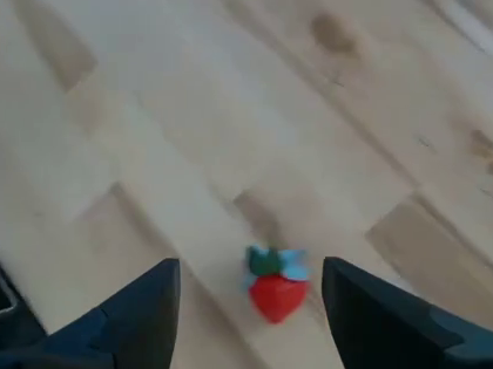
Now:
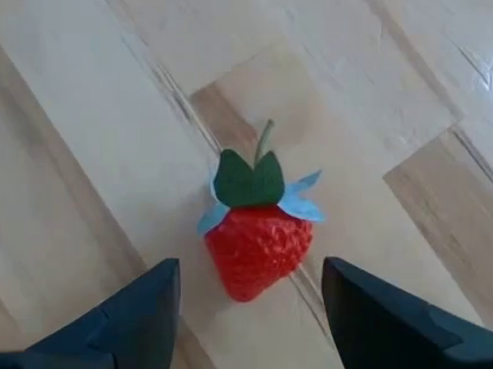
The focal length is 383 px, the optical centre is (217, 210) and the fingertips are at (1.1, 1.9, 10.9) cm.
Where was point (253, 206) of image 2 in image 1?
[270, 273]
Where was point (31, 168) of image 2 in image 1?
[149, 252]
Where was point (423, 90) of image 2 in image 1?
[388, 171]
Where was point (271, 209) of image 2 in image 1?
[279, 276]
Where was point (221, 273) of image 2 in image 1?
[258, 310]
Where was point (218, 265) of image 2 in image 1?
[256, 306]
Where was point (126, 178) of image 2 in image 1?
[201, 254]
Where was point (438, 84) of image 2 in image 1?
[399, 165]
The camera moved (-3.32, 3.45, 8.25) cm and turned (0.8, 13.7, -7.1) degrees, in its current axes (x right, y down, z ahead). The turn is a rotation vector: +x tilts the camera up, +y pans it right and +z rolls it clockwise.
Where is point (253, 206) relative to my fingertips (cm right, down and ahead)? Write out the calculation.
In image 1: (270, 273)
Lens distortion: small
Corrected for the turn = (270, 273) rotated by (-0.8, -13.7, 7.1) degrees = (170, 279)
Disparity in x = 170 − 253 = -83 px
Pixels from centre = 170 − 217 = -47 px
Depth = (focal length × move right − pixels from centre × move ahead) ÷ disparity = (383 × (-3.32) − (-47) × 8.25) ÷ (-83) = (-1271.56 − (-387.75)) ÷ (-83) = -883.81 ÷ (-83) = 10.6 cm
Right of the camera = (x − centre x) × depth ÷ focal length = (253 − 217) × 10.6 ÷ 383 = 1.0 cm
Down from the camera = (y − centre y) × depth ÷ focal length = (206 − 210) × 10.6 ÷ 383 = -0.1 cm
From the fingertips = (right, down, depth) − fingertips = (1.0, -0.1, 10.6) − (1.1, 1.9, 10.9) = (-0.1, -2.0, -0.3) cm
Between the fingers? no
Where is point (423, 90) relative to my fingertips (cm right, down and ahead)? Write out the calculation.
In image 1: (388, 171)
Lens distortion: small
Corrected for the turn = (388, 171) rotated by (-0.8, -13.7, 7.1) degrees = (290, 193)
Disparity in x = 290 − 423 = -133 px
Pixels from centre = 290 − 217 = 73 px
Depth = (focal length × move right − pixels from centre × move ahead) ÷ disparity = (383 × (-3.32) − 73 × 8.25) ÷ (-133) = (-1271.56 − 602.25) ÷ (-133) = -1873.81 ÷ (-133) = 14.1 cm
Right of the camera = (x − centre x) × depth ÷ focal length = (423 − 217) × 14.1 ÷ 383 = 7.6 cm
Down from the camera = (y − centre y) × depth ÷ focal length = (90 − 210) × 14.1 ÷ 383 = -4.4 cm
From the fingertips = (right, down, depth) − fingertips = (7.6, -4.4, 14.1) − (1.1, 1.9, 10.9) = (6.5, -6.3, 3.2) cm
Between the fingers? no
